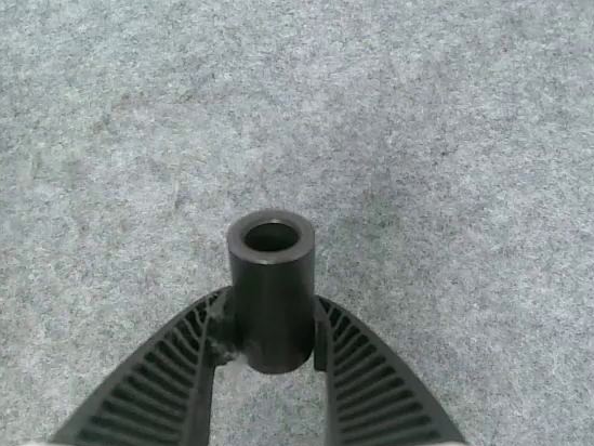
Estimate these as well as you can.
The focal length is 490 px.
Looking at this photo, what's the depth of the surface at x=434, y=166? 10.6 inches
Depth-wise, which is further back, the black tubular sleeve at x=272, y=290 or the surface at x=461, y=67? the surface at x=461, y=67
depth from camera for the surface at x=276, y=241 4.9 inches
